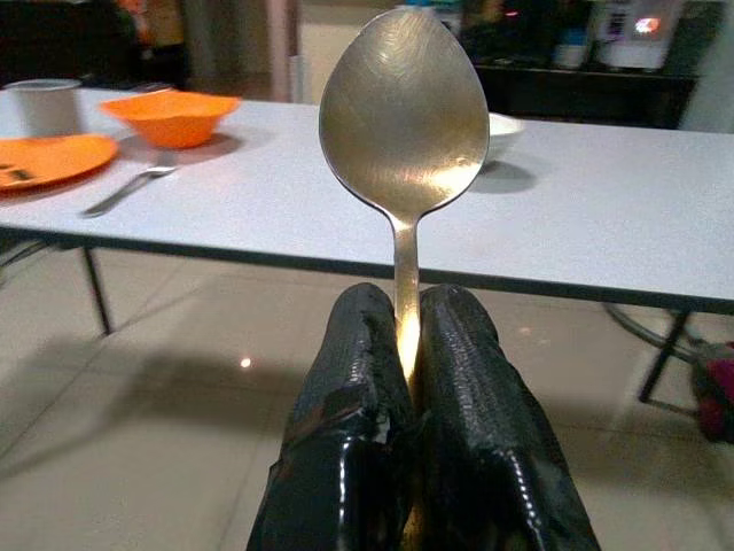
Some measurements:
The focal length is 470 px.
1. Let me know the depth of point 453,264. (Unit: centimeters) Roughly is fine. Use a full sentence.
The camera is separated from point 453,264 by 40 cm.
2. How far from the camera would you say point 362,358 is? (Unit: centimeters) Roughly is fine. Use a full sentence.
Point 362,358 sits 7 cm from the camera.
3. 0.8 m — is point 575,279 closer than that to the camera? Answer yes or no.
Yes.
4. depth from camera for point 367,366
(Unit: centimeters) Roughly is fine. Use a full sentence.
Point 367,366 appears at a camera distance of 7 cm.
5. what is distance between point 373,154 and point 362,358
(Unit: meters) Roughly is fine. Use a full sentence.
Point 373,154 and point 362,358 are 0.07 m apart.
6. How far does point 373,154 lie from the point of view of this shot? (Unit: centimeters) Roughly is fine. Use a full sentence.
Point 373,154 has a depth from the camera of 12 cm.
